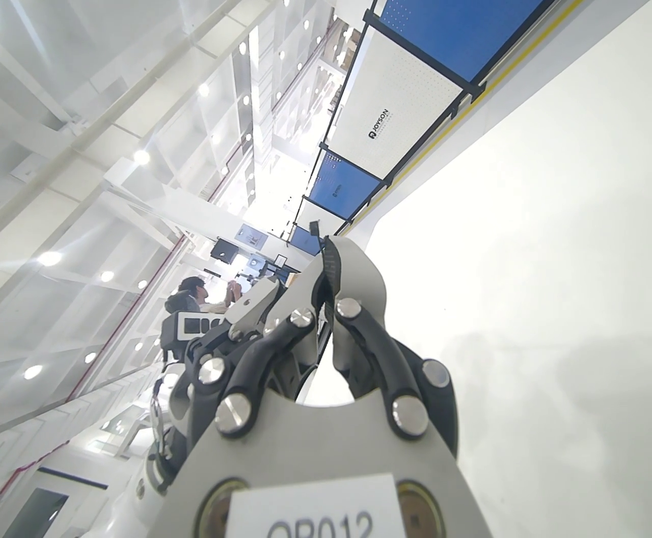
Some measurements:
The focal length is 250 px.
Pixel (x=284, y=101) vs pixel (x=574, y=81): is the first one nearer the camera? (Y/N) N.
What's the distance to pixel (x=207, y=148) from the camera position? A rough figure will do. Say it as you would aloud. Six hundred fifty centimetres.
what depth is pixel (x=83, y=195) at
A rough figure will do. Say it as you would aloud. Four hundred sixteen centimetres.
What's the distance from my viewpoint to pixel (x=437, y=166)? A rough figure will do. Say it as you would aloud. Two hundred eight centimetres.
Compute the norm of the vector from pixel (x=266, y=25) to pixel (x=328, y=141). A rough figure will do. Say it as you would aloud. Five hundred fifty-six centimetres.
